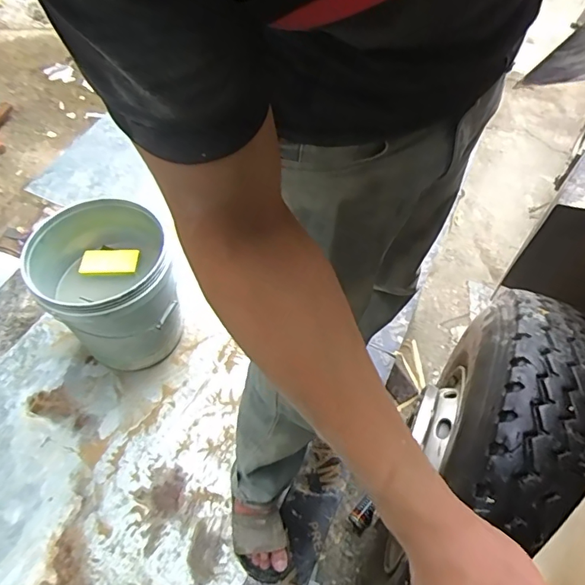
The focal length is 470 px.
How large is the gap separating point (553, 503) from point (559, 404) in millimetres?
172

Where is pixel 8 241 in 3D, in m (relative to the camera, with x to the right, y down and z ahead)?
(-1.276, -0.227, 2.124)

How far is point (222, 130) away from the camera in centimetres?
22.8

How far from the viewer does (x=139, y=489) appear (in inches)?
40.16

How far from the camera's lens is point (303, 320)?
0.303 metres

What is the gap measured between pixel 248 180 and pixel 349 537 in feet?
5.368

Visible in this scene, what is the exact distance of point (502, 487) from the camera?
809mm

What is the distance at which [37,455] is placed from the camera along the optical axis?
1048 mm

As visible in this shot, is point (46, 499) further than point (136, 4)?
Yes

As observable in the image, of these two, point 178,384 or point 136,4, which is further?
point 178,384

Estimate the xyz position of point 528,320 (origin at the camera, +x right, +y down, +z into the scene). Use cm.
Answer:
(50.6, 5.9, 101.6)

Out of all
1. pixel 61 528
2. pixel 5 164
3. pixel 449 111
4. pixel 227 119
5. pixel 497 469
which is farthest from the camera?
pixel 5 164

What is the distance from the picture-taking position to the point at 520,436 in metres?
0.839

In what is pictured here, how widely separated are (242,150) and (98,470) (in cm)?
100.2

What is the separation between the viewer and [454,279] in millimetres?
2219

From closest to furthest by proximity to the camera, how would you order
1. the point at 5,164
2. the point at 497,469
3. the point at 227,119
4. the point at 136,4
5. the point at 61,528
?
the point at 136,4, the point at 227,119, the point at 497,469, the point at 61,528, the point at 5,164

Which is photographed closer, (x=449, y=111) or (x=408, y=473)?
(x=408, y=473)

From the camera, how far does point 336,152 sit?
0.475 m

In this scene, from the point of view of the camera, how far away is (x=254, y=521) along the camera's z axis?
924 millimetres

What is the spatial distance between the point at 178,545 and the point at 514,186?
236.7 cm

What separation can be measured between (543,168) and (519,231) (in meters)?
0.498

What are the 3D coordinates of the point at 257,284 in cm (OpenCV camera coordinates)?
(-2.2, -0.5, 29.6)

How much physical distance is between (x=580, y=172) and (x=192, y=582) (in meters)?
1.189
